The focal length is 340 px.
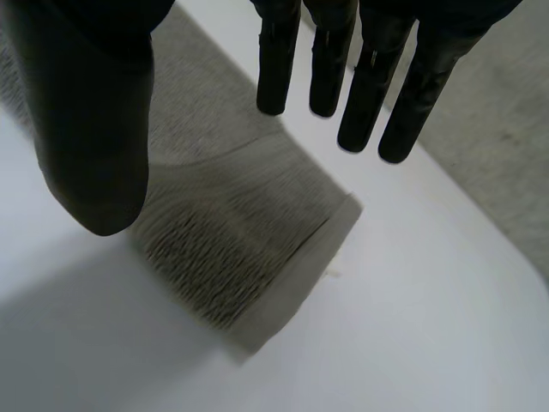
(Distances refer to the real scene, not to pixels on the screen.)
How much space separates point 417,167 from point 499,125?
159mm

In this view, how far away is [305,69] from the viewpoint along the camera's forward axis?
514mm

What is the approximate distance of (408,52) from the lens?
579 mm

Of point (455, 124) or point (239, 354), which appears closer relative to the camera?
point (239, 354)

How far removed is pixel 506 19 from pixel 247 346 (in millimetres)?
592

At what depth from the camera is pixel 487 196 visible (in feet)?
1.934

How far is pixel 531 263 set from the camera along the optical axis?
0.586 m

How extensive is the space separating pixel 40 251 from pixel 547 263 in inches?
28.41

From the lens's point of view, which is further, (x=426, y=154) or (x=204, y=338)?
(x=426, y=154)

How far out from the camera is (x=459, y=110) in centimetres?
56.8

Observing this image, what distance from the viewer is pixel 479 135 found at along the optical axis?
22.22 inches

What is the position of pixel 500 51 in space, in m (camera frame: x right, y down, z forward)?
(0.350, -0.231, 0.512)

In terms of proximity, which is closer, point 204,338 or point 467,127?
point 204,338

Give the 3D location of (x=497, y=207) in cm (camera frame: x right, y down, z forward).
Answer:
(39.7, 0.7, 58.7)

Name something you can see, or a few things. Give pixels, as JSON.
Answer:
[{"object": "ribbed band", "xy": [222, 258]}]

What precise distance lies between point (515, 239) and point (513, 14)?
361 millimetres

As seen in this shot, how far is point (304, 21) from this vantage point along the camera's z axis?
65.1 cm

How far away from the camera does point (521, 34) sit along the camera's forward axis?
0.492 m
